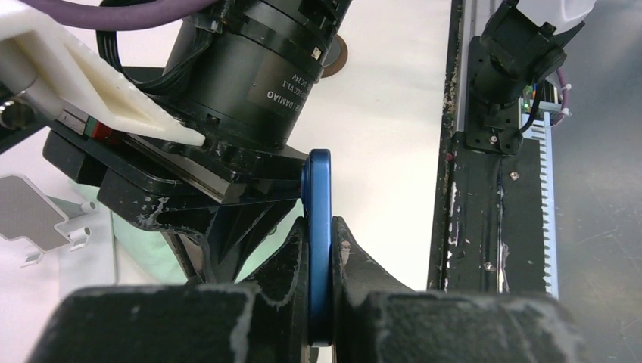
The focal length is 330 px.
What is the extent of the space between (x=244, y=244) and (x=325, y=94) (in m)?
0.34

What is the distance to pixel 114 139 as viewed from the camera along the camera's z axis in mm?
104

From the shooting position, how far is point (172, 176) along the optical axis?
10.1cm

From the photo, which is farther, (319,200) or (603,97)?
(603,97)

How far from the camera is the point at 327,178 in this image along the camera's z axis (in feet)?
0.38

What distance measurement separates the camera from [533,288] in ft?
1.22

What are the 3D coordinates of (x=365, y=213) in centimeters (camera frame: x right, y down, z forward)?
(4.9, 3.9, 41.2)

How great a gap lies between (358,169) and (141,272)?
0.964 ft

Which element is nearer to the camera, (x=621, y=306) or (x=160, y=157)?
(x=160, y=157)

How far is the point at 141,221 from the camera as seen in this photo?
9.8cm

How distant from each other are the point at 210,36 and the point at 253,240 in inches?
4.37

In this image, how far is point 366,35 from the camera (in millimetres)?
522

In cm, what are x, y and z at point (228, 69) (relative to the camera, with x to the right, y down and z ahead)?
(-3.5, -4.0, 11.6)

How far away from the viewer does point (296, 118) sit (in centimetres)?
14.0

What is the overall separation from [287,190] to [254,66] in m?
0.06

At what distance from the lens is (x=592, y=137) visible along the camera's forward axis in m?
0.45

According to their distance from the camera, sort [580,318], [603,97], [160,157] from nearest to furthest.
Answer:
[160,157] < [580,318] < [603,97]

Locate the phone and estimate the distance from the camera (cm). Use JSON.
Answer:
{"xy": [319, 196], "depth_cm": 11.1}
